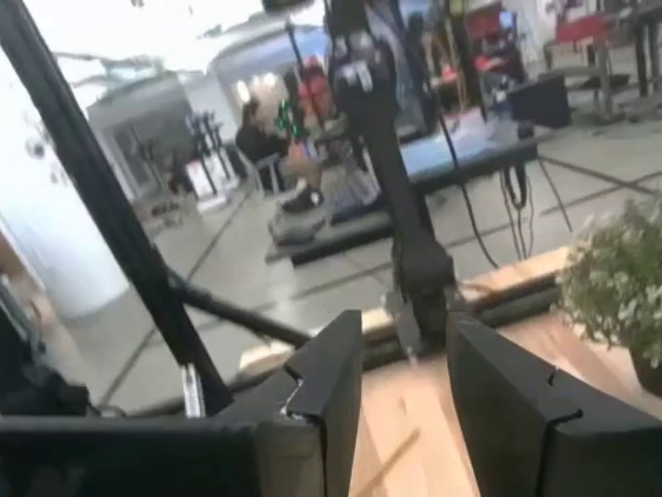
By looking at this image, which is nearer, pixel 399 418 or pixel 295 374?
pixel 295 374

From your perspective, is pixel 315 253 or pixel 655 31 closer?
pixel 315 253

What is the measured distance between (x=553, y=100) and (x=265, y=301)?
3.48 m

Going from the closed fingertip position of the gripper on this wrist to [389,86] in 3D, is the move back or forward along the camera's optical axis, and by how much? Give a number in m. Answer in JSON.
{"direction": "forward", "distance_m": 0.457}

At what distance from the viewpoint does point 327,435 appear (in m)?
0.06

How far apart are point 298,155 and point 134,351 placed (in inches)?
93.58

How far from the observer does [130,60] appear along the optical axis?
4662 millimetres

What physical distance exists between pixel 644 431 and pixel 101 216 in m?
0.65

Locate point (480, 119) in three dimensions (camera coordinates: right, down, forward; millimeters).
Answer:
(402, -346, 1173)

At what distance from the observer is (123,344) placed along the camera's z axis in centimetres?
344.3

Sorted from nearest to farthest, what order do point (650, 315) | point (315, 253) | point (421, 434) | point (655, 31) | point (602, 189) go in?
point (650, 315), point (421, 434), point (315, 253), point (602, 189), point (655, 31)

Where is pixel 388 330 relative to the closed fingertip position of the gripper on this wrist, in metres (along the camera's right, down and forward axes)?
(0.079, 0.119, 0.641)

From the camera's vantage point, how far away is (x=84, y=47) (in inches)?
178.56

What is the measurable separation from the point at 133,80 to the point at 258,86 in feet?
4.18

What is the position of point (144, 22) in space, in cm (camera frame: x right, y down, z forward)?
(-187.6, -227.6, 463.3)

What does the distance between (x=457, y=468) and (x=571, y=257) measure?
10.33 inches

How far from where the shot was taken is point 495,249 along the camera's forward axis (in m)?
2.66

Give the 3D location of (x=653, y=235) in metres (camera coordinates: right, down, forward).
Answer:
(0.296, -0.012, 0.388)

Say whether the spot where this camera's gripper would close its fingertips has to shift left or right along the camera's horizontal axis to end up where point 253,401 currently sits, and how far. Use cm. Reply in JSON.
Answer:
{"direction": "left", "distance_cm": 2.9}

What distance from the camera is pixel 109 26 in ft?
14.91

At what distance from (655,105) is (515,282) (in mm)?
4377

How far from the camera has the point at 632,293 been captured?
1.279 ft

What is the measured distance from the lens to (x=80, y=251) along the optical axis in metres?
4.21

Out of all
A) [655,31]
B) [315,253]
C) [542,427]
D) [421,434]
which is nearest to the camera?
[542,427]

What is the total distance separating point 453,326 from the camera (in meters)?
0.10

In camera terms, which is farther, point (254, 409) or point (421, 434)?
point (421, 434)

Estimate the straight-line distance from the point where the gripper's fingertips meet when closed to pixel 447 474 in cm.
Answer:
44.4
